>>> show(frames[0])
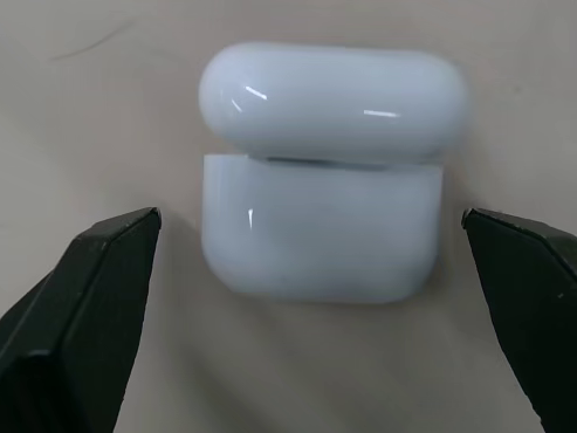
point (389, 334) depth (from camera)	10 cm
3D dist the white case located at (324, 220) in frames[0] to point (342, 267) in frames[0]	1 cm
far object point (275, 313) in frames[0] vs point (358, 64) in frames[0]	Point (275, 313) in frames[0]
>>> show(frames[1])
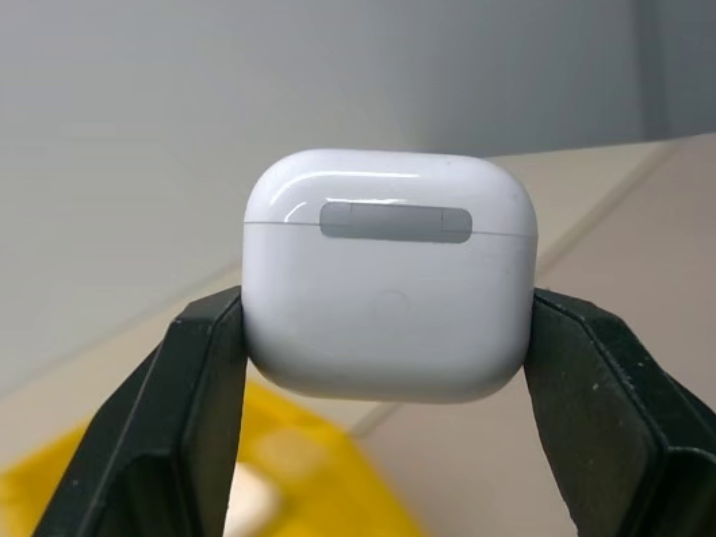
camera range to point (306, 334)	9 cm
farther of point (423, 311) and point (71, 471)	Point (423, 311)
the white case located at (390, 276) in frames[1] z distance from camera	9 cm
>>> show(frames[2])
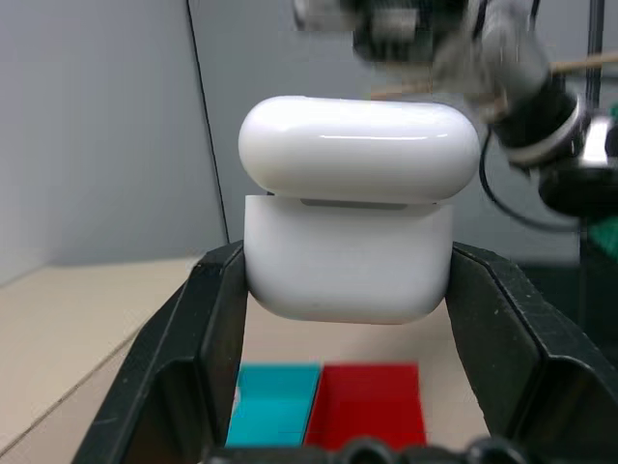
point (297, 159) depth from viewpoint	8 cm
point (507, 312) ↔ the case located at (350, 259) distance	3 cm
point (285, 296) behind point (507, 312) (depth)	2 cm
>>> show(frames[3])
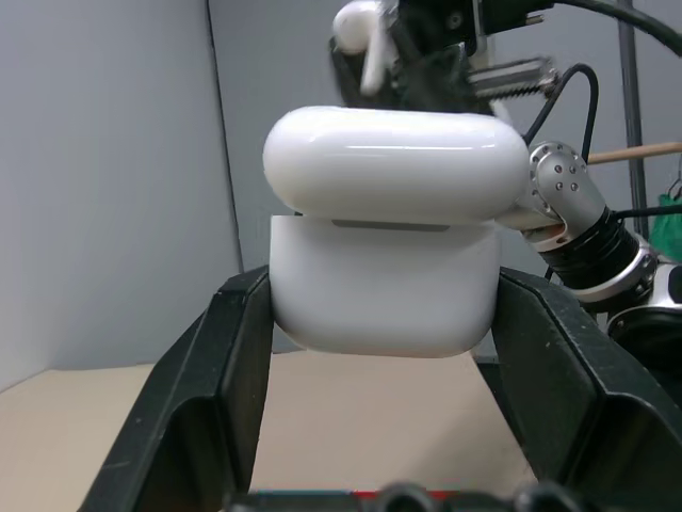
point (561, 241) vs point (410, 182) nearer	Point (410, 182)
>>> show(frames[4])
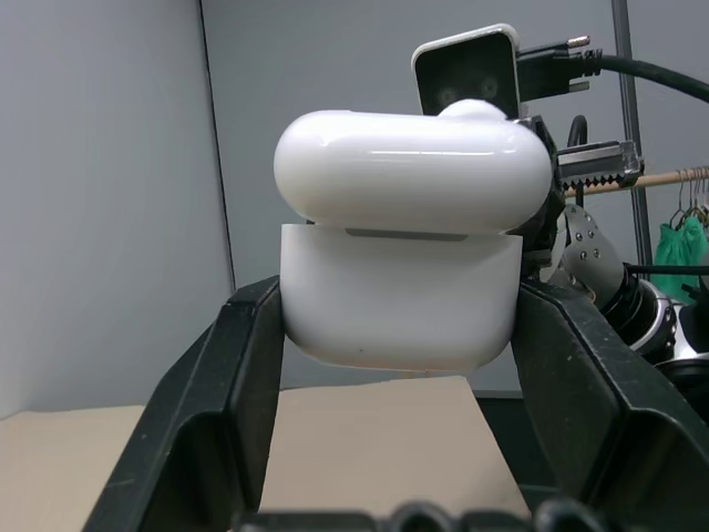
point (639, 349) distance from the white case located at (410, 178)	28 cm
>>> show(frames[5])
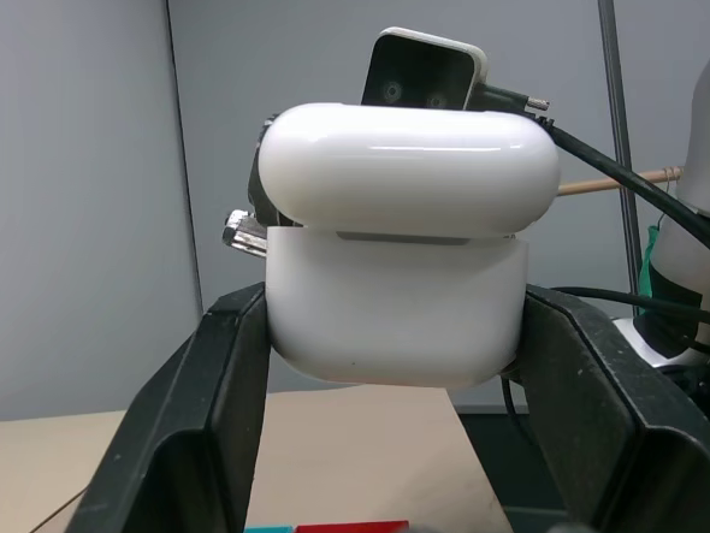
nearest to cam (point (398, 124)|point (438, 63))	Point (398, 124)
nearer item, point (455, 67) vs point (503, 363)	Point (503, 363)
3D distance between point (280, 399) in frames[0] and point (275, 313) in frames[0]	2 cm
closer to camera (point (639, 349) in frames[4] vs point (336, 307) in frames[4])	Point (336, 307) in frames[4]
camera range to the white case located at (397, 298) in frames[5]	9 cm
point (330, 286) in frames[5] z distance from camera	9 cm
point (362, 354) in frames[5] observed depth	9 cm
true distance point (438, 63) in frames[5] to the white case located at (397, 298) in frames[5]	13 cm
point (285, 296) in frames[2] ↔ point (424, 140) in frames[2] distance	5 cm
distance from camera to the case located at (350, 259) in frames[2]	9 cm
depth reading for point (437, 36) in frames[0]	10 cm
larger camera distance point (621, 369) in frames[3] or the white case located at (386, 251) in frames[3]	The white case located at (386, 251) in frames[3]
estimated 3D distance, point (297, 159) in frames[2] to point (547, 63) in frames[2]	28 cm
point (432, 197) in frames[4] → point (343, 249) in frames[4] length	2 cm
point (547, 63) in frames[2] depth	27 cm
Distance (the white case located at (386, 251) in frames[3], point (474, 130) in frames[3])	3 cm
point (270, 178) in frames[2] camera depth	8 cm
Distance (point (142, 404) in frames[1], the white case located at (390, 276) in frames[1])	4 cm
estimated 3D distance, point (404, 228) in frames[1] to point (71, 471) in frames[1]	6 cm
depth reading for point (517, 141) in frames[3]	8 cm
